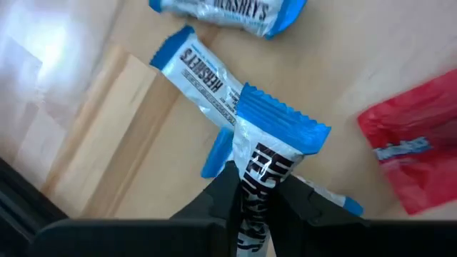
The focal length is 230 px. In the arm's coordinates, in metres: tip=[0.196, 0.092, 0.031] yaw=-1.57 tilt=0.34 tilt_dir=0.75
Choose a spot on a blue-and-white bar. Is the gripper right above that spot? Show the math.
Blue-and-white bar: pixel (265, 162)
Where the gripper would land: (251, 171)
Error right in the picture ≈ 0.010 m
Error up in the picture ≈ 0.011 m
Picture right, in the arm's axes = (cos(yaw), sin(yaw)) = (cos(-1.57), sin(-1.57)) = (0.001, -1.000)
Picture up, in the arm's axes = (-sin(yaw), cos(yaw)) = (1.000, 0.001)
Move = error right · picture right + error up · picture up = 0.010 · (0.001, -1.000) + 0.011 · (1.000, 0.001) = (0.011, -0.010) m
Target = tip + move = (0.196, 0.092) + (0.011, -0.010) = (0.207, 0.082) m
Distance to move = √(0.011² + (-0.010)²) = 0.015 m
Lined up (within 0.02 m)? 0.015 < 0.02, so yes
